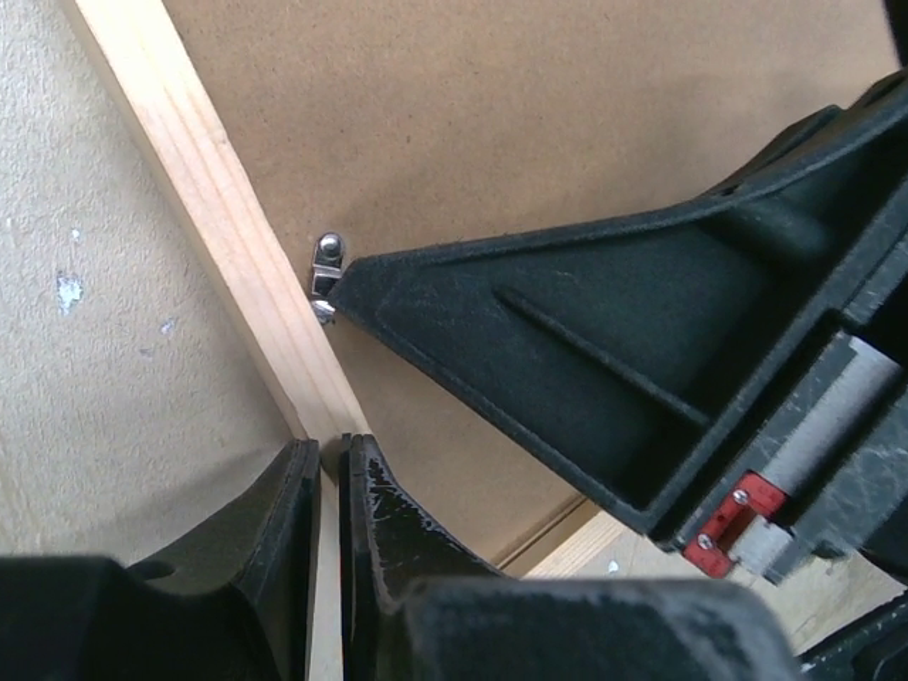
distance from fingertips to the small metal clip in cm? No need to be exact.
~5 centimeters
